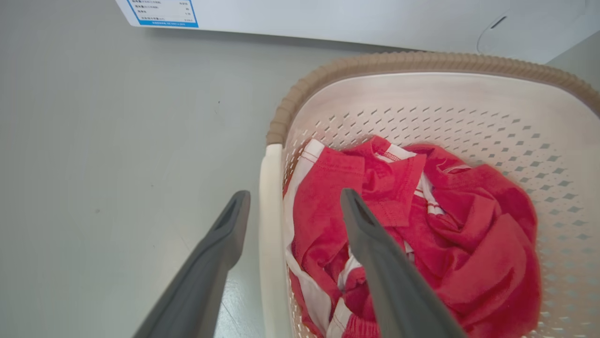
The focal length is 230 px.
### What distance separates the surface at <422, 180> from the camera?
23.8 cm

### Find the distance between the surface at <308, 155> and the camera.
17.5 cm

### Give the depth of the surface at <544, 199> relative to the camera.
20.3 cm

